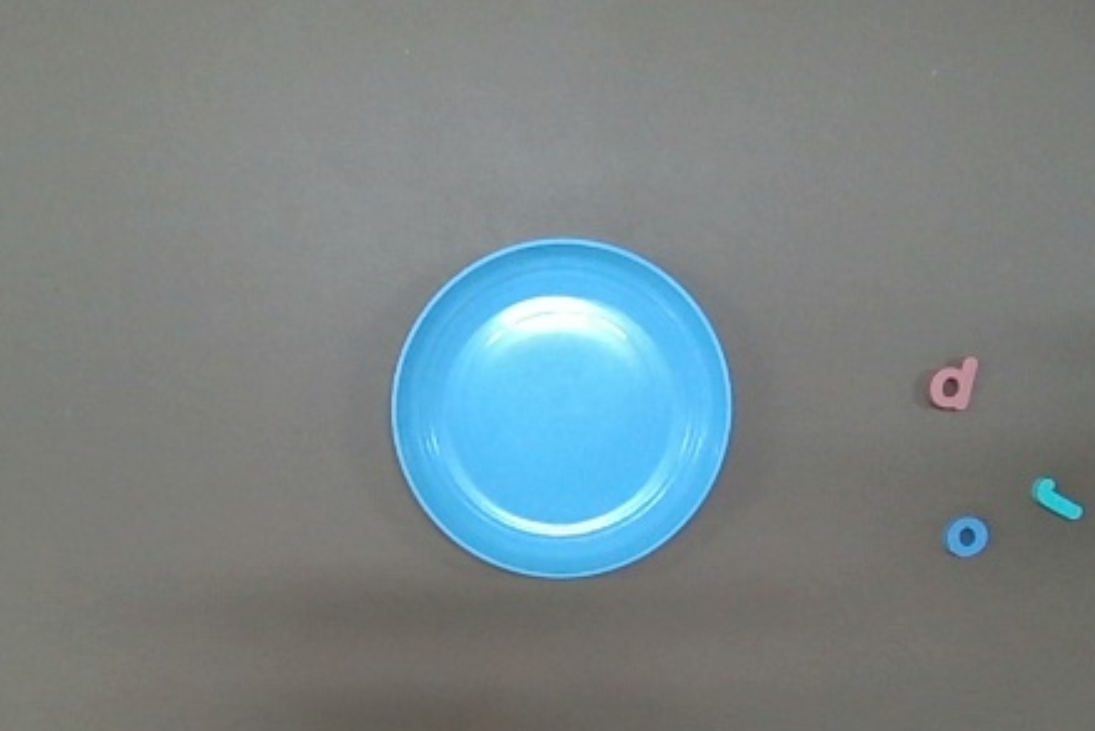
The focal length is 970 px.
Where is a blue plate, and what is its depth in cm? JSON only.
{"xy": [562, 385], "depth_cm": 57.9}
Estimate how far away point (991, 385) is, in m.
0.58
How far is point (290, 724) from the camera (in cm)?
61.4
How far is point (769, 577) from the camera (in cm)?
60.1
